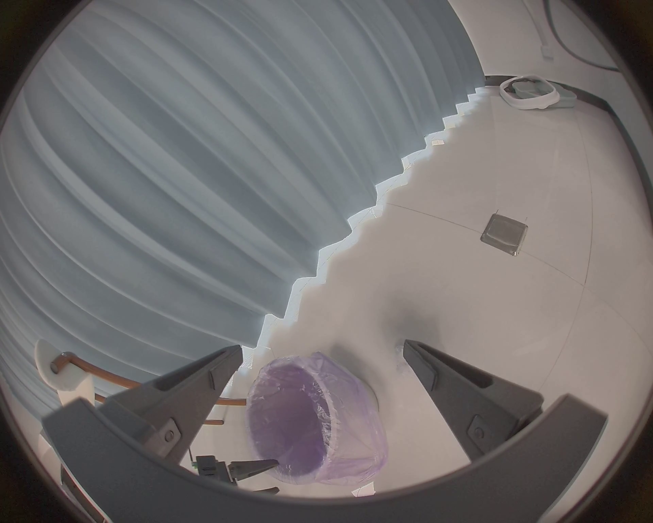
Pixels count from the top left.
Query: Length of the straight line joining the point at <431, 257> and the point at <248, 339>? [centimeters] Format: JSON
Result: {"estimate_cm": 74.6}
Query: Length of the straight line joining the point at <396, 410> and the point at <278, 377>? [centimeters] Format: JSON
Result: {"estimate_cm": 28.9}
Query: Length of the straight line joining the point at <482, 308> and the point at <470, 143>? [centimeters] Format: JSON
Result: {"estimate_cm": 70.8}
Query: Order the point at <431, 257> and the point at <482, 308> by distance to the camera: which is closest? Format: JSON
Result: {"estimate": "point at <482, 308>"}
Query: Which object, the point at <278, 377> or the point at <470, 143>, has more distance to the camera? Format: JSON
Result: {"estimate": "point at <470, 143>"}
